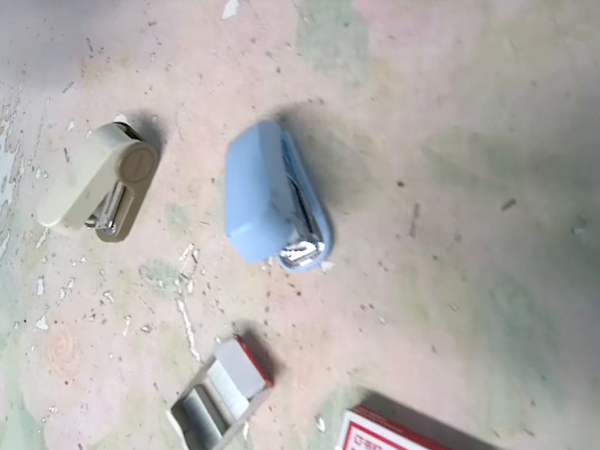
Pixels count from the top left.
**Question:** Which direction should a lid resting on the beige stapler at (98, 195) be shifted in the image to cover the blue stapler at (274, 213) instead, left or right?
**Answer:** right

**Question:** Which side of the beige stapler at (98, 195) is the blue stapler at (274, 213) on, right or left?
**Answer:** right

